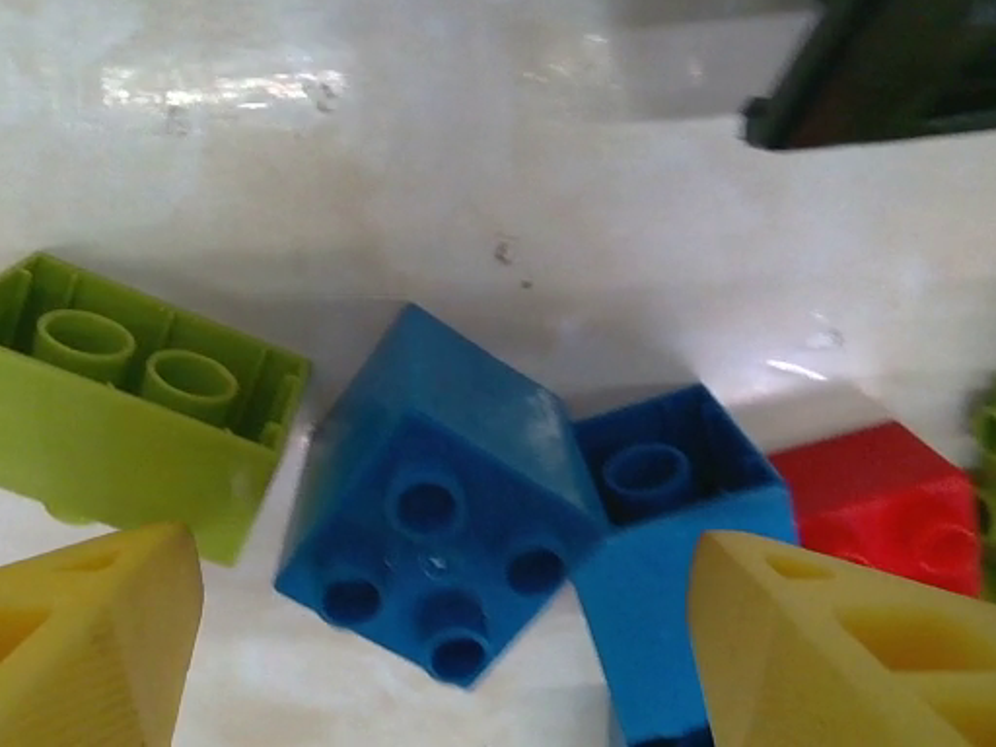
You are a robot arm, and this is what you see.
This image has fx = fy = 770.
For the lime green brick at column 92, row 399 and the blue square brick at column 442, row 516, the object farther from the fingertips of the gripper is the lime green brick.
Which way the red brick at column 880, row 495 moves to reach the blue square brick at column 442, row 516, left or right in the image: left.
